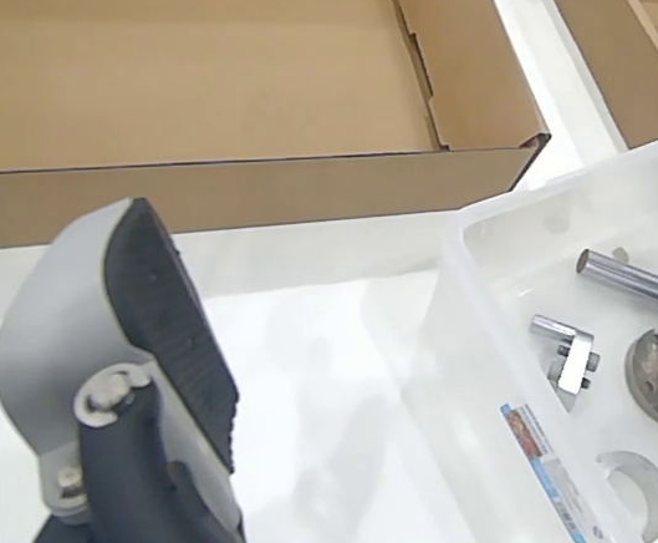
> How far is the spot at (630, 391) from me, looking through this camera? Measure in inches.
12.6 inches
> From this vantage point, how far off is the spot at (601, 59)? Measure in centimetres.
39.9 centimetres
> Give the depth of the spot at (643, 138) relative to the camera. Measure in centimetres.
36.4 centimetres
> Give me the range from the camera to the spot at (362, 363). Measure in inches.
12.0 inches
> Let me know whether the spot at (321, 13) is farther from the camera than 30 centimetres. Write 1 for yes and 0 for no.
1
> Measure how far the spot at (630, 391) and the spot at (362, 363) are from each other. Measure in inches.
6.1 inches
